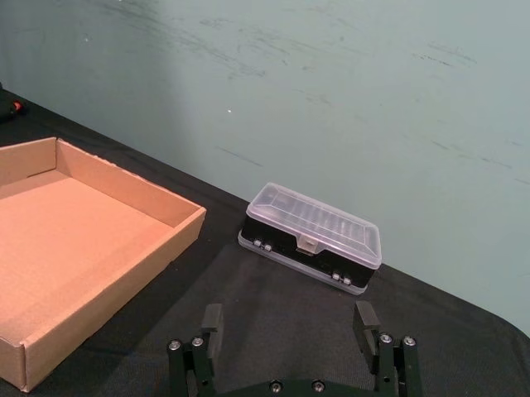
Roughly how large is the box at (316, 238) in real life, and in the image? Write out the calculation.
Physical size ~ 15.1 cm
Edge pixels: (247, 209), (379, 266)
Apparent size = sqrt((379 - 247)**2 + (266 - 209)**2) = 144 px
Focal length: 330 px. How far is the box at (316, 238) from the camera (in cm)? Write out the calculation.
Distance from the camera = focal length * physical size / apparent size = 330 * 15.1 / 144 = 34.6 cm
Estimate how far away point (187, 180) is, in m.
0.462
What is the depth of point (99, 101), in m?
0.831
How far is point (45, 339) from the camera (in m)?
0.173
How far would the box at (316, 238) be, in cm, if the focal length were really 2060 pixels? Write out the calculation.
Distance from the camera = focal length * physical size / apparent size = 2060 * 15.1 / 144 = 216.0 cm
